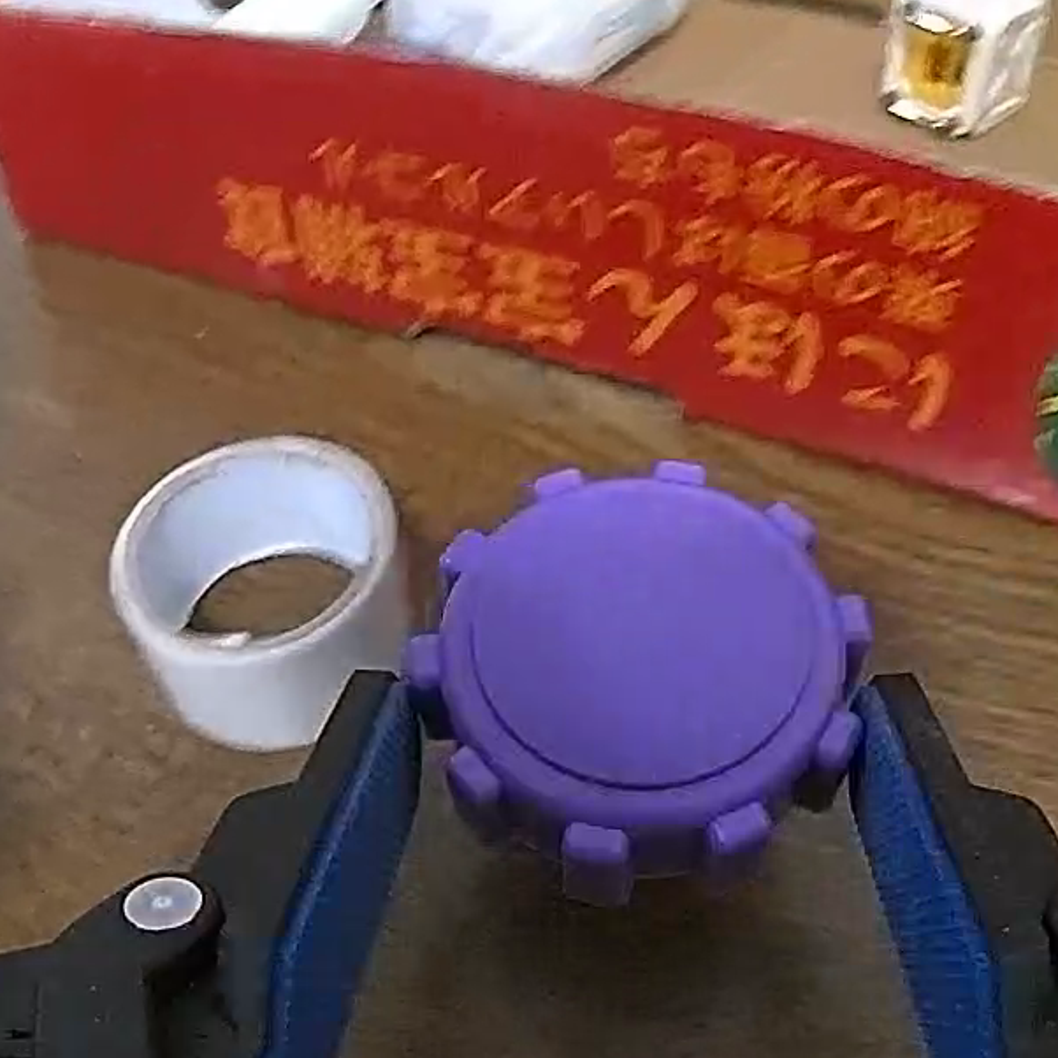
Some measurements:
Q: Locate a red box with one point. If it isn't there, say skip.
A: 702,275
Q: Give the pixel coordinates of a purple knob. If it isn't there, say skip.
A: 651,681
